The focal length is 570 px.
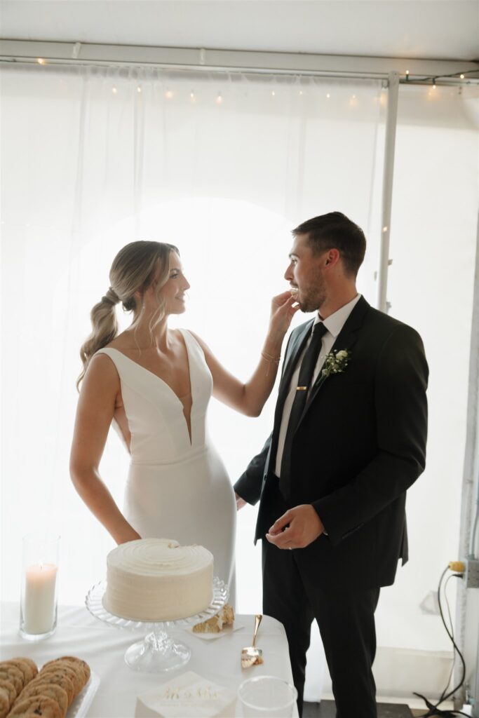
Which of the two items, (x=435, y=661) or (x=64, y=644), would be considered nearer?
(x=64, y=644)

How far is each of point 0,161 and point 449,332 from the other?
8.55ft

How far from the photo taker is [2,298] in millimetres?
3119

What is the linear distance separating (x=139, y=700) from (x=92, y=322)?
63.0 inches

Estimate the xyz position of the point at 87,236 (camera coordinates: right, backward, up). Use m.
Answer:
(-0.81, -3.04, 0.65)

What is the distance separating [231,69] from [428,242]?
1392 mm

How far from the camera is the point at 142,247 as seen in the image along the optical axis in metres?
2.29

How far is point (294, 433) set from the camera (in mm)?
2031

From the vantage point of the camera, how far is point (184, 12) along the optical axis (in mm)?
2707

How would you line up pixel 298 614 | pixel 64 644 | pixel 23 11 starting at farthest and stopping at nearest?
pixel 23 11, pixel 298 614, pixel 64 644

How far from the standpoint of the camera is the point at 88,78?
3039mm

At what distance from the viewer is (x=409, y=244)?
3061 millimetres

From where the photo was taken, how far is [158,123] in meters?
3.03

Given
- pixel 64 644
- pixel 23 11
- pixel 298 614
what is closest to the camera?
pixel 64 644

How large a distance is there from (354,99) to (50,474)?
259 cm

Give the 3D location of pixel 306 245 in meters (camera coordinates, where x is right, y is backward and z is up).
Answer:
(0.26, -2.24, 0.44)

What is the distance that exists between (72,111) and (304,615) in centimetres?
272

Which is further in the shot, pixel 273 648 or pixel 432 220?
pixel 432 220

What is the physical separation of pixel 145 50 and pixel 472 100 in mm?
1772

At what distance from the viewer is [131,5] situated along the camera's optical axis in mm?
2674

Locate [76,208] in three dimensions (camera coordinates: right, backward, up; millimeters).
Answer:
(-870, -3033, 801)

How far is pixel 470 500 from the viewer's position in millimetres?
3062

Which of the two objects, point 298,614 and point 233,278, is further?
point 233,278
